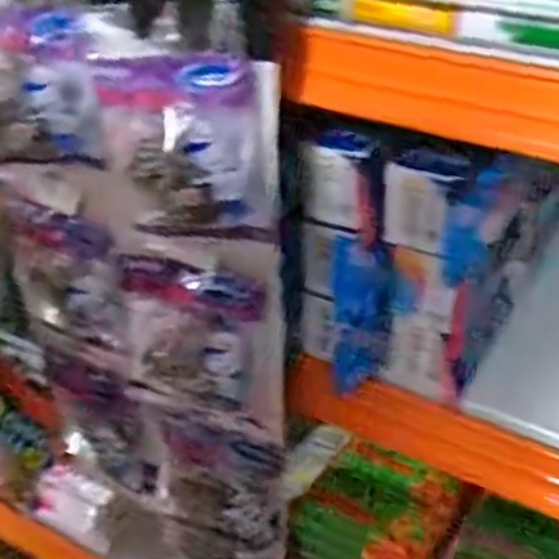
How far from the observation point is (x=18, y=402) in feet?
2.07

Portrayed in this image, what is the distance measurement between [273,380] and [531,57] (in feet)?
0.76

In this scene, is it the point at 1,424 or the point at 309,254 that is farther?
the point at 1,424

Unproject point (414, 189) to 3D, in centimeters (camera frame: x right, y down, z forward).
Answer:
(6.6, -4.4, 38.4)

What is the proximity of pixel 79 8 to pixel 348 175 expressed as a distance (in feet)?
0.52

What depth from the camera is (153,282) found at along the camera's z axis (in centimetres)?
45.6

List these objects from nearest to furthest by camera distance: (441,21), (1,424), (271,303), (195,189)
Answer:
(441,21) → (195,189) → (271,303) → (1,424)

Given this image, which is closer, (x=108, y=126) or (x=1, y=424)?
(x=108, y=126)

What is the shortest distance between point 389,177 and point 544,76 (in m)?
0.10

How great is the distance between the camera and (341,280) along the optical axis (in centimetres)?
43.7

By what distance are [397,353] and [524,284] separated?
0.11 meters

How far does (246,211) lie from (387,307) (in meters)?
0.11

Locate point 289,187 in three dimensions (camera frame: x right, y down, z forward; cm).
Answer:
(0.5, -5.0, 42.7)

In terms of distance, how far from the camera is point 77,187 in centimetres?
45.7

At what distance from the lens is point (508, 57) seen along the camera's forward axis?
0.33m

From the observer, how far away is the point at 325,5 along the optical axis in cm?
36.2

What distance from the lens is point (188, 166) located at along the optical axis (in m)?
0.37

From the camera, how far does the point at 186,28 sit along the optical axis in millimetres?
352

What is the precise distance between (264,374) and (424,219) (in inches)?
5.14

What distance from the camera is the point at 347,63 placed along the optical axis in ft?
1.16

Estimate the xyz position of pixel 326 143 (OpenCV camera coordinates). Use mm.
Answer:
(24, -69, 395)

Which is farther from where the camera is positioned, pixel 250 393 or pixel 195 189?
pixel 250 393

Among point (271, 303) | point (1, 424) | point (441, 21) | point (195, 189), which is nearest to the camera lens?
point (441, 21)
